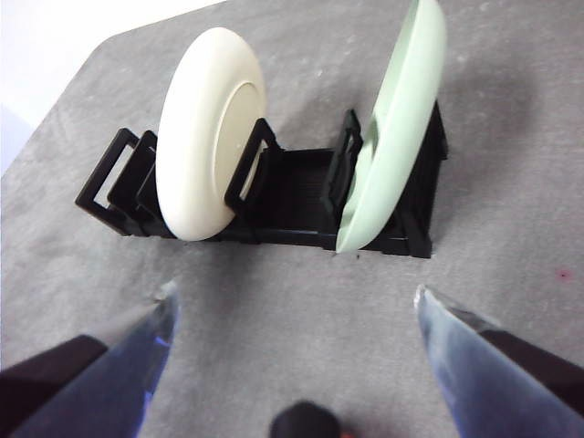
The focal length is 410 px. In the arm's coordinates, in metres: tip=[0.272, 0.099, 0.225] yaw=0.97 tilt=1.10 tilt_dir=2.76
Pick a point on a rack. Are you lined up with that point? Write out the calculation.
Rack: at (301, 195)
Where the gripper would land if it went straight down: (412, 435)
Error right in the image ≈ -0.076 m
Error up in the image ≈ 0.234 m
Image right, in the arm's axes = (cos(yaw), sin(yaw)) = (cos(0.97), sin(0.97)) = (0.565, 0.825)
Image up, in the arm's axes = (-sin(yaw), cos(yaw)) = (-0.825, 0.565)
Move = error right * image right + error up * image up = -0.076 * (0.565, 0.825) + 0.234 * (-0.825, 0.565) = (-0.236, 0.070) m
Goal = tip + move = (0.272, 0.099) + (-0.236, 0.070) = (0.036, 0.169) m
Length of the move = sqrt((-0.236)^2 + 0.070^2) = 0.246 m
Lined up (within 0.02 m)? 0.246 >= 0.02, so no
